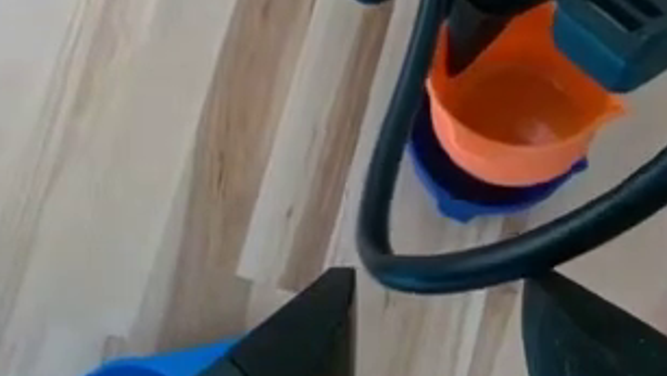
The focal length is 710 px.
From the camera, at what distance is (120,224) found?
38.9 cm

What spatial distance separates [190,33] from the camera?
40.4 centimetres

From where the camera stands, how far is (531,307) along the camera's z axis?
0.102 metres

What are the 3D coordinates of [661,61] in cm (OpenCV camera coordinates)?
(10.4, -4.0, 21.4)

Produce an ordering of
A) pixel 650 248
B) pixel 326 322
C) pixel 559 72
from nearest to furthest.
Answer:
pixel 326 322
pixel 559 72
pixel 650 248

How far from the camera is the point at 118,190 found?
39.2 centimetres

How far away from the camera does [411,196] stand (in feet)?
1.258

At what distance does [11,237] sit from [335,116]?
186 mm

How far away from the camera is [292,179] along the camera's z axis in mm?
389

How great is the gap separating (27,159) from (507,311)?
274 millimetres

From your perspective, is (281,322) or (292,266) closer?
(281,322)

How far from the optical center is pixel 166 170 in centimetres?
39.3

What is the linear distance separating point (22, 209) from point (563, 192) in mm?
295

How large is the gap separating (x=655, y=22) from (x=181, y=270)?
0.269m

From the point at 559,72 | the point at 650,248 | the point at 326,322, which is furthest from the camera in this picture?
the point at 650,248

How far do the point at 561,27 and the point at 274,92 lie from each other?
0.207 metres

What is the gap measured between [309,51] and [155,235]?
0.132 meters

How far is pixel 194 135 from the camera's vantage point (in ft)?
1.296

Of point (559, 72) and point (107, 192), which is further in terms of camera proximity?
point (107, 192)

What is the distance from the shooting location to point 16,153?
1.308 feet

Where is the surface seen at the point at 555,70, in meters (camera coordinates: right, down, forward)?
(0.103, -0.055, 0.320)

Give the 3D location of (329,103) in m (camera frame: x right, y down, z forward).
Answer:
(-0.002, -0.047, 0.394)
